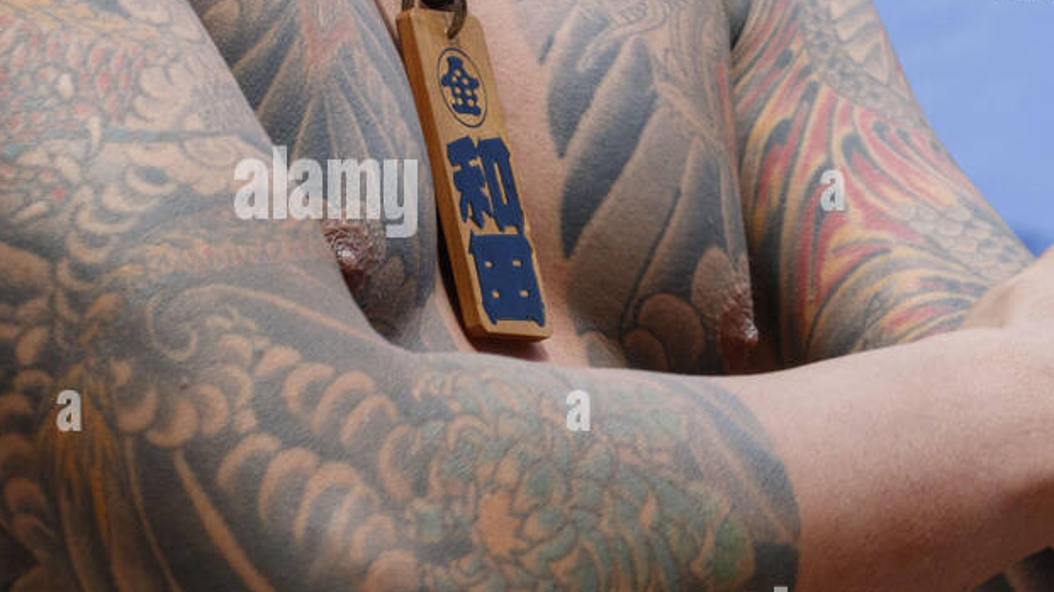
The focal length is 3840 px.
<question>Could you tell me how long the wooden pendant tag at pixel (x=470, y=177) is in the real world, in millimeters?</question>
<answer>73mm</answer>
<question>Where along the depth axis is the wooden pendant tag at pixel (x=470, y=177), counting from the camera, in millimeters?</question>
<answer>829mm</answer>
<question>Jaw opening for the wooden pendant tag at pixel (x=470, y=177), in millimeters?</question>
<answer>18mm</answer>
